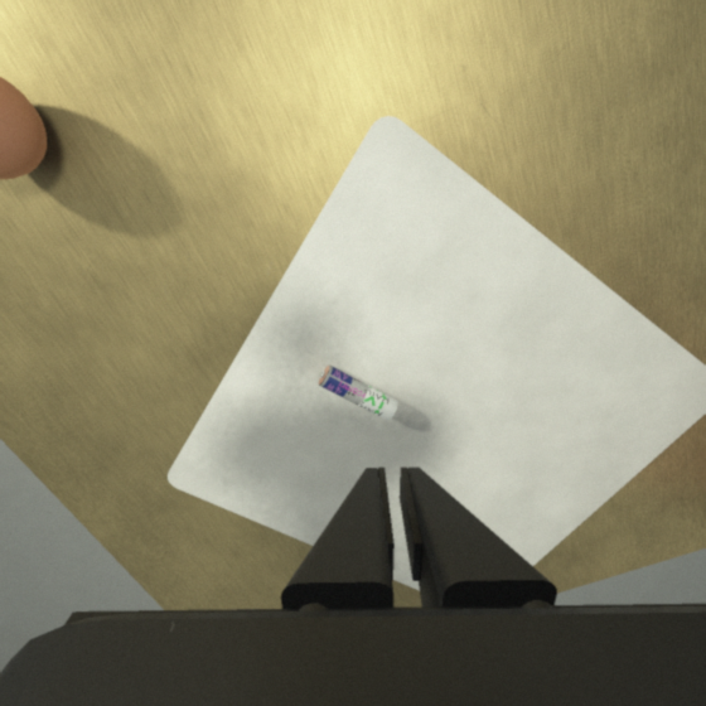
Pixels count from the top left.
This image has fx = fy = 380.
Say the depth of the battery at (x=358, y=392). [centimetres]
Approx. 22.7 centimetres.
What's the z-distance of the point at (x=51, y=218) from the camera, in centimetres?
Approx. 19.5 centimetres.
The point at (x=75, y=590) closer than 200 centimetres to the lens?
Yes.
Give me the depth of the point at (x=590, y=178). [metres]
Approx. 0.200 metres.
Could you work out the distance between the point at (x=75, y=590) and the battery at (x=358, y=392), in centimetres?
Approx. 146.4 centimetres.
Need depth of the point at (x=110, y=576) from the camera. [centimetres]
Approx. 115.0 centimetres.
